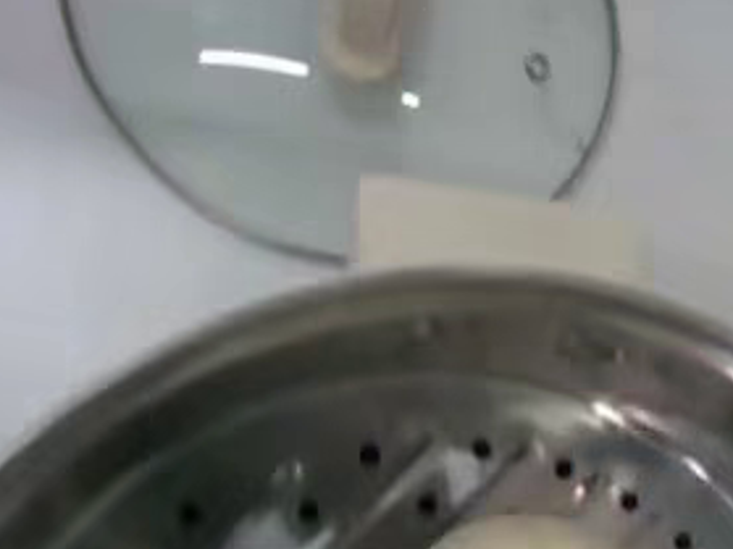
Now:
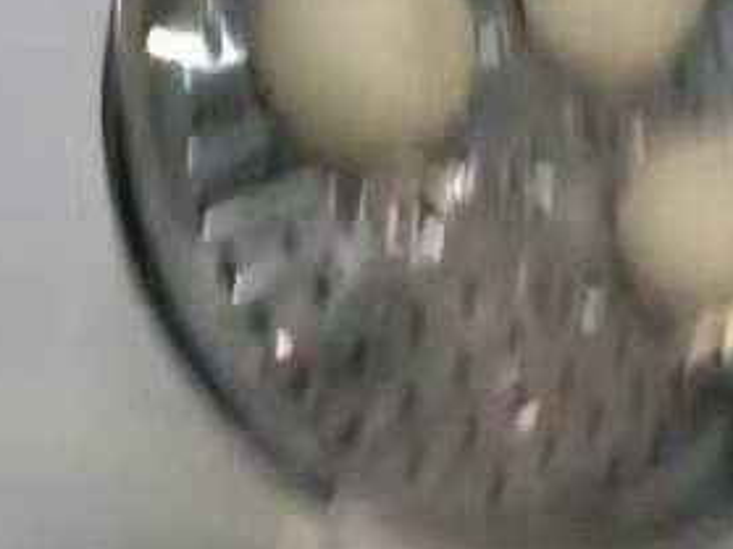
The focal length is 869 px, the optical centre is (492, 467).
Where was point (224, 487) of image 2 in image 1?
out of view
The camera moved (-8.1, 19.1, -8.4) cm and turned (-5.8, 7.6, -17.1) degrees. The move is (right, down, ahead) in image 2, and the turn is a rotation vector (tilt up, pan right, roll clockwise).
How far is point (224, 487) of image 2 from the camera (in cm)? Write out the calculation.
Match in image 1: out of view, so can't triangulate
Estimated depth ≈ 43.7 cm
